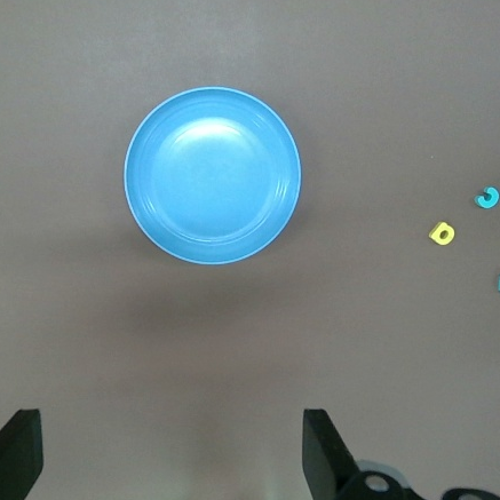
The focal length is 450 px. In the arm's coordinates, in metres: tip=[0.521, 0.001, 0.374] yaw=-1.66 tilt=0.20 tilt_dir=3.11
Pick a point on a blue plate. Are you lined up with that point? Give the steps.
Blue plate: pixel (212, 165)
Where the gripper would land: (188, 212)
Offset right in the picture ≈ 0.028 m
Offset up in the picture ≈ 0.055 m
Picture right, in the arm's axes = (cos(yaw), sin(yaw)) = (cos(-1.66), sin(-1.66)) = (-0.089, -0.996)
Picture up, in the arm's axes = (-sin(yaw), cos(yaw)) = (0.996, -0.089)
Move = offset right × picture right + offset up × picture up = 0.028 × (-0.089, -0.996) + 0.055 × (0.996, -0.089) = (0.052, -0.033) m
Target = tip + move = (0.521, 0.001) + (0.052, -0.033) = (0.573, -0.032) m
Distance to move = √(0.052² + (-0.033)²) = 0.062 m
Lined up (within 0.02 m)? 0.062 ≥ 0.02, so no
